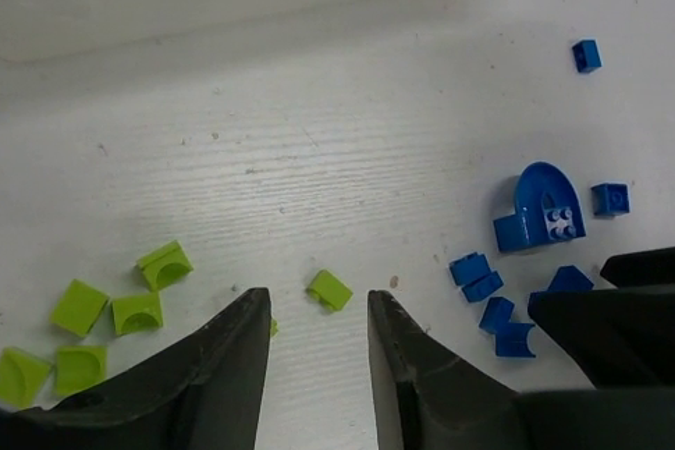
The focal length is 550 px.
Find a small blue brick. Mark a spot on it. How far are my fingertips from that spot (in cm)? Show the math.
Where the fingertips would meet: pixel (325, 301), depth ~ 14.9 cm
Small blue brick: pixel (500, 309), depth ~ 25.2 cm
Ahead = object depth - fingertip depth = 25.2 - 14.9 = 10.3 cm
Right of the fingertips ~ 7.7 cm
Down from the fingertips ~ 1.5 cm
Total distance = sqrt(ahead**2 + right**2 + down**2) = sqrt(10.3**2 + 7.7**2 + 1.5**2) = 12.9 cm
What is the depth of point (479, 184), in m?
0.267
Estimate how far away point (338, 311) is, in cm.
22.5
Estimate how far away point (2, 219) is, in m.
0.191
